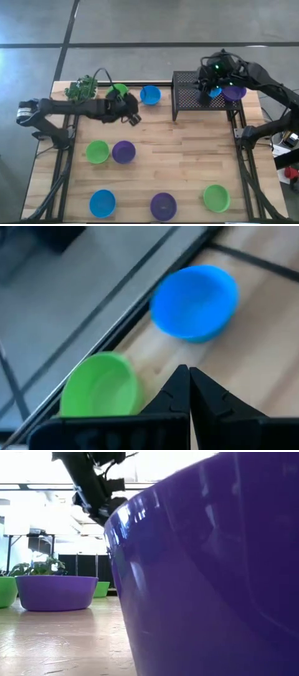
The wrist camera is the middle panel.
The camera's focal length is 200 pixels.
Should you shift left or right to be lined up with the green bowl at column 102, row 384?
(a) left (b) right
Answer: a
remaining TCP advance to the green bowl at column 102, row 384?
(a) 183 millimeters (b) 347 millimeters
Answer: a
